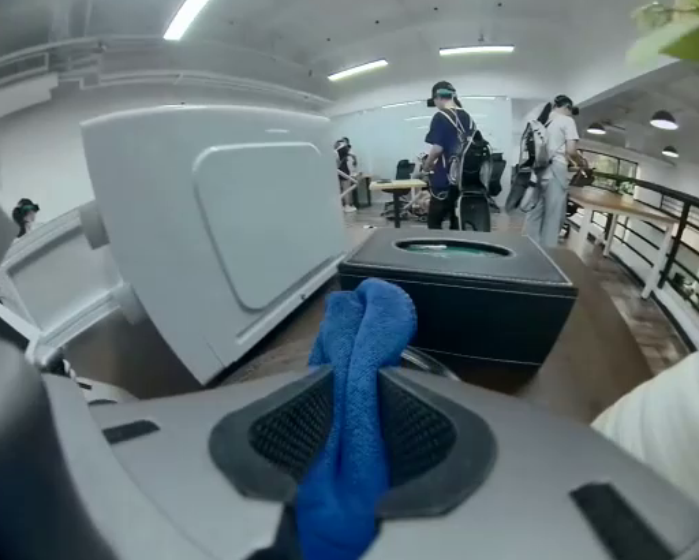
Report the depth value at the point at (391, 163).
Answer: Roughly 4.10m.
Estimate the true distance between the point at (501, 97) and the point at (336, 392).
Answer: Roughly 5.50m.
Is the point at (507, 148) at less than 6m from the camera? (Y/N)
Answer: Y.
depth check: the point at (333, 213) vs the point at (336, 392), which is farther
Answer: The point at (333, 213).
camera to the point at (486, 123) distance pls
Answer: Roughly 3.08m.
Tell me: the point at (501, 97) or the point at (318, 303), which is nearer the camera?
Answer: The point at (318, 303).
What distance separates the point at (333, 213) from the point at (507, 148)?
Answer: Roughly 5.02m.
